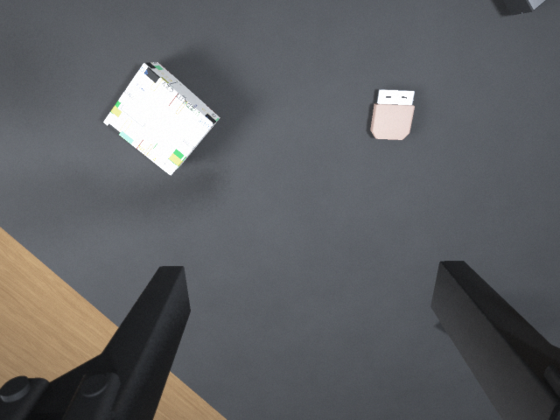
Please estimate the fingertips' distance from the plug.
0.219 meters
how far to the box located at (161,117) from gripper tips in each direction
left 0.102 meters, then up 0.027 meters, then forward 0.185 meters
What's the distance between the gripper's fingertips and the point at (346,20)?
0.235 meters
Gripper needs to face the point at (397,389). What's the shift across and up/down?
right 0.142 meters, then down 0.317 meters
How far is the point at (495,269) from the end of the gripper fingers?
0.328 meters
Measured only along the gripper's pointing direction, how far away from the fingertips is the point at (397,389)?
0.215 meters
